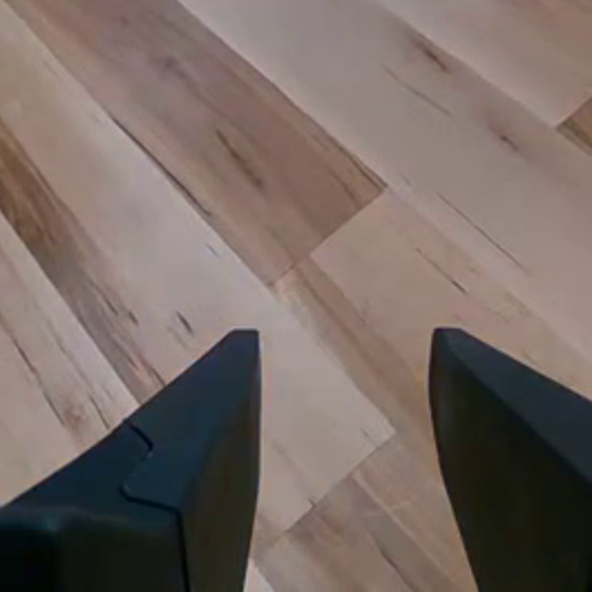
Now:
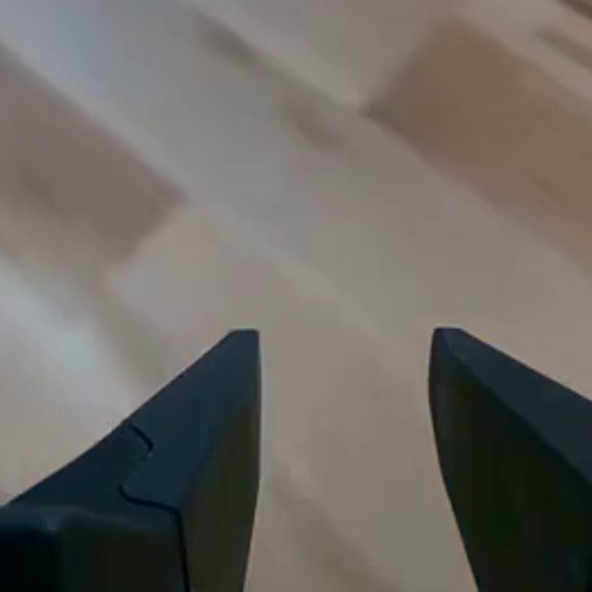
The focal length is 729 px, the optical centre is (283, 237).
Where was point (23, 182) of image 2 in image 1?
[232, 157]
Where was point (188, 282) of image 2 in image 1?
[385, 262]
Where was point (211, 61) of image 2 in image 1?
[413, 69]
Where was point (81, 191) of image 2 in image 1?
[286, 171]
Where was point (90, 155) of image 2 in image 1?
[296, 140]
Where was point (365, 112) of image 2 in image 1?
[561, 128]
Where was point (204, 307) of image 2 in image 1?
[399, 285]
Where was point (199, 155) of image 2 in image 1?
[400, 150]
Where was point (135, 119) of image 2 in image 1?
[339, 113]
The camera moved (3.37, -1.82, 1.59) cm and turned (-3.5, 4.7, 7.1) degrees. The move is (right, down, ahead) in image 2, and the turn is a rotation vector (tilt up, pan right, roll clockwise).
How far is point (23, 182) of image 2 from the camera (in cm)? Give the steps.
In image 1: (232, 157)
Lens distortion: small
Without the rotation = (232, 157) rotated by (3.5, -4.7, -7.1) degrees = (158, 121)
Disparity in x = 158 - 23 = 135 px
Pixels from centre = 158 - 283 = -125 px
Depth = (focal length × move right - pixels from centre × move ahead) / disparity = (729 × 3.37 - (-125) × 1.59) / 135 = (2456.73 - (-198.75)) / 135 = 2655.48 / 135 = 19.7 cm
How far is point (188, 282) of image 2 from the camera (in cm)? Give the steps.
In image 1: (385, 262)
Lens distortion: small
Without the rotation = (385, 262) rotated by (3.5, -4.7, -7.1) degrees = (324, 209)
Disparity in x = 324 - 188 = 136 px
Pixels from centre = 324 - 283 = 41 px
Depth = (focal length × move right - pixels from centre × move ahead) / disparity = (729 × 3.37 - 41 × 1.59) / 136 = (2456.73 - 65.19) / 136 = 2391.54 / 136 = 17.6 cm
